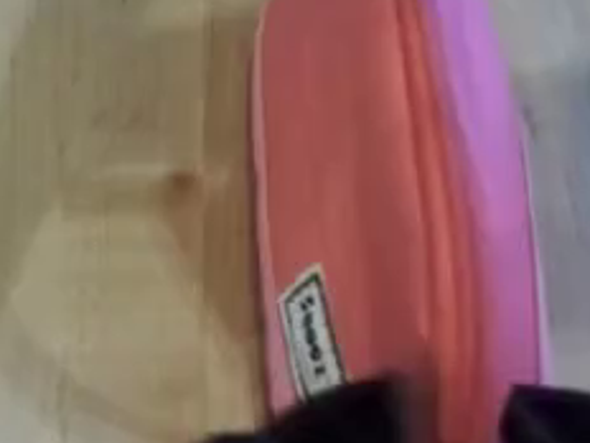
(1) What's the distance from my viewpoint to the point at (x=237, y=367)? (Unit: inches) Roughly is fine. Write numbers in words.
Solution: eleven inches
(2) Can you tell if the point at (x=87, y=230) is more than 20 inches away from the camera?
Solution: no
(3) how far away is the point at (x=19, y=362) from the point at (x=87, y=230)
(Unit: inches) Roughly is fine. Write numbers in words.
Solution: two inches
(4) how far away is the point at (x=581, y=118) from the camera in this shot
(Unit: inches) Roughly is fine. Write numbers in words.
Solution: fourteen inches
